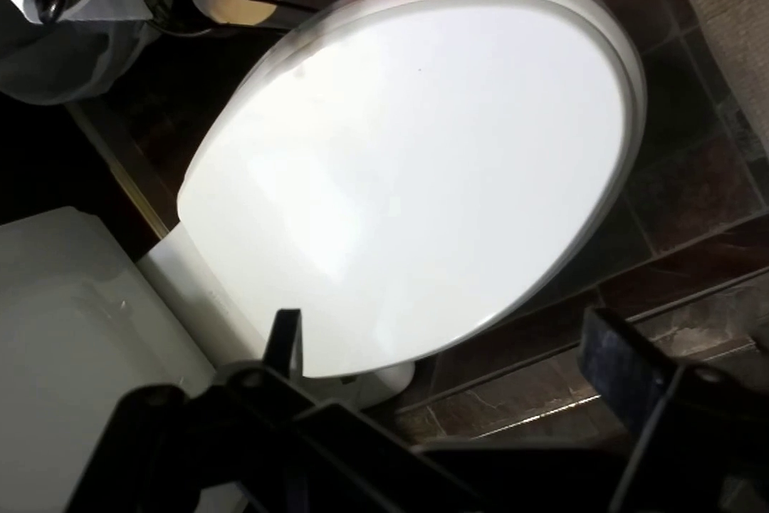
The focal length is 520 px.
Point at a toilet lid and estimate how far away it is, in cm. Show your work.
Pixel: (430, 171)
Endpoints: (222, 285), (607, 42)
Size in the image = sqrt((607 - 222)^2 + (285 - 42)^2) = 455 px
Real size ≈ 43.5 cm
Distance = focal length * real size / size in the image = 520 * 43.5 / 455 = 49.7 cm
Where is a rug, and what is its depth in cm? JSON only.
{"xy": [757, 71], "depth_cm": 69.7}
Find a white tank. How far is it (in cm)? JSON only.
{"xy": [30, 342], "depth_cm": 51.6}
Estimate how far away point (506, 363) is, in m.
0.81
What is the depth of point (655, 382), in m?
0.12
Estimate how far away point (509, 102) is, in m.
0.45
